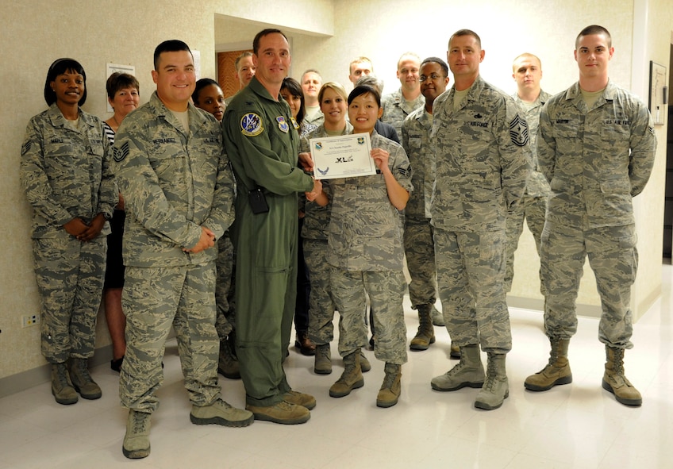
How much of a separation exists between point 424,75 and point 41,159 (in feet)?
7.76

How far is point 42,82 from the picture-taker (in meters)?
3.79

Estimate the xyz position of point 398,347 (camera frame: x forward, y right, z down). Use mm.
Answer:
(3518, 337, 614)

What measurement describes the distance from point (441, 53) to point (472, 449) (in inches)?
151

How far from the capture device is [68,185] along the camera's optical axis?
3654mm

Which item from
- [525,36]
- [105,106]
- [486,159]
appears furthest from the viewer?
[525,36]

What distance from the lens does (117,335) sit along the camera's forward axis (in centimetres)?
412

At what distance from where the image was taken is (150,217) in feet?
9.52

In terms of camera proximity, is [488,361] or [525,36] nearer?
[488,361]

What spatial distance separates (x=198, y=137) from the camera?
3117 millimetres

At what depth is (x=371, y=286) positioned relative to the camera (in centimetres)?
348

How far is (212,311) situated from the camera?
321 centimetres

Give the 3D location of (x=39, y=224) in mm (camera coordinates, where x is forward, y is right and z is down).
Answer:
(3619, -1654, -57)

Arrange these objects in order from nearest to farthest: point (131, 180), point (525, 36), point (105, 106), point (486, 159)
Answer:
point (131, 180) < point (486, 159) < point (105, 106) < point (525, 36)

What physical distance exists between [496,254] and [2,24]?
297 centimetres

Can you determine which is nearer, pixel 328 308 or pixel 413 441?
pixel 413 441

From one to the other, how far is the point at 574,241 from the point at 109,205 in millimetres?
2677

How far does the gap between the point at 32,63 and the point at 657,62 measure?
181 inches

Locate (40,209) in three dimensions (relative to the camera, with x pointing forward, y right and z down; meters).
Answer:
(3.56, -1.62, -0.13)

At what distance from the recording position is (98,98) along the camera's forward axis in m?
4.17

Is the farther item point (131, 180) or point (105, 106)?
point (105, 106)

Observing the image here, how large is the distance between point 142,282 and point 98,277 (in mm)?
986

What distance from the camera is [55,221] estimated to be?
140 inches
